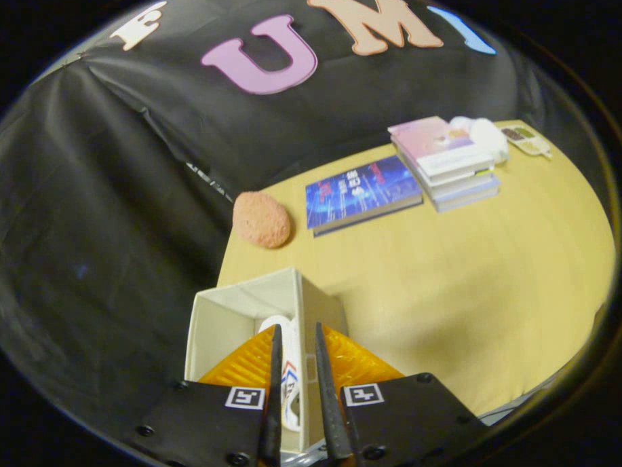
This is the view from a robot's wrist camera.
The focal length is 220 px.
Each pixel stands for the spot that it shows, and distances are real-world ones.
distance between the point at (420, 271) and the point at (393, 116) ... 23.7 inches
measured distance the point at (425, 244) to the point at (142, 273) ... 26.5 inches
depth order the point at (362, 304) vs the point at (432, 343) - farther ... the point at (362, 304)
